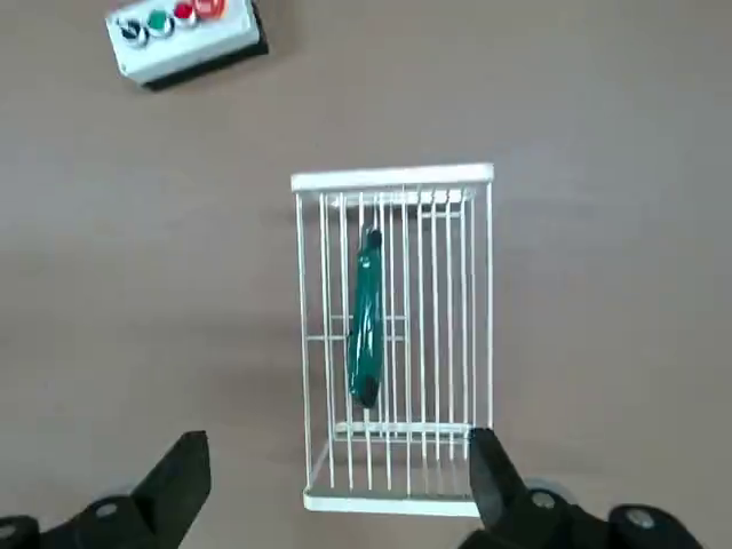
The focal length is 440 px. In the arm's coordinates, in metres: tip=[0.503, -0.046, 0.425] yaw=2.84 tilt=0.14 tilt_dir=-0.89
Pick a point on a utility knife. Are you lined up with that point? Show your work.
Utility knife: pixel (367, 319)
Where the gripper would land: (399, 306)
Gap right in the image ≈ -0.026 m
Gap up in the image ≈ 0.001 m
Image right, in the arm's axes = (cos(yaw), sin(yaw)) = (cos(2.84), sin(2.84)) = (-0.955, 0.297)
Image up, in the arm's axes = (-sin(yaw), cos(yaw)) = (-0.297, -0.955)
Move = gap right × image right + gap up × image up = -0.026 × (-0.955, 0.297) + 0.001 × (-0.297, -0.955) = (0.025, -0.009) m
Goal = tip + move = (0.503, -0.046) + (0.025, -0.009) = (0.528, -0.055) m
Distance to move = √(0.025² + (-0.009)²) = 0.027 m
Lined up (within 0.02 m)? 0.027 ≥ 0.02, so no
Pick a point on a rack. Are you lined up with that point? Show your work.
Rack: pixel (479, 296)
Where the gripper would land: (399, 306)
Gap right in the image ≈ 0.100 m
Gap up in the image ≈ 0.012 m
Image right, in the arm's axes = (cos(yaw), sin(yaw)) = (cos(2.84), sin(2.84)) = (-0.955, 0.297)
Image up, in the arm's axes = (-sin(yaw), cos(yaw)) = (-0.297, -0.955)
Move = gap right × image right + gap up × image up = 0.100 × (-0.955, 0.297) + 0.012 × (-0.297, -0.955) = (-0.099, 0.018) m
Goal = tip + move = (0.503, -0.046) + (-0.099, 0.018) = (0.404, -0.028) m
Distance to move = √((-0.099)² + 0.018²) = 0.101 m
Lined up (within 0.02 m)? 0.101 ≥ 0.02, so no
